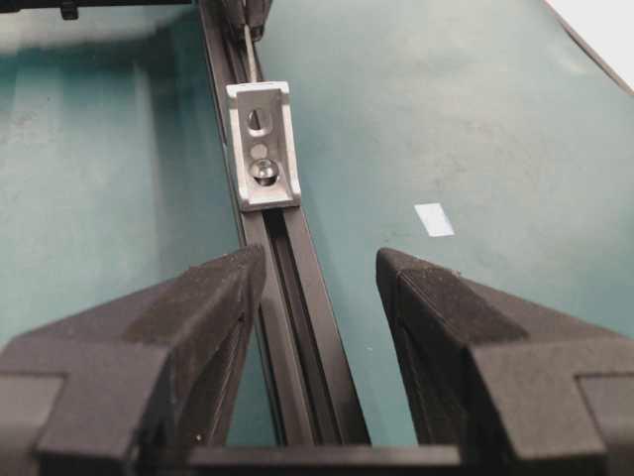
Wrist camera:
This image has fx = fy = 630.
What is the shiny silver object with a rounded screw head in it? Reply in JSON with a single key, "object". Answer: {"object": "metal bracket"}
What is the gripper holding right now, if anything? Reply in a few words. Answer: Nothing, its jaws are open.
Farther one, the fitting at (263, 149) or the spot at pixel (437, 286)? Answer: fitting at (263, 149)
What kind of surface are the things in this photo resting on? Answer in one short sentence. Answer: They are on a flat, dull green surface with some small marks on it.
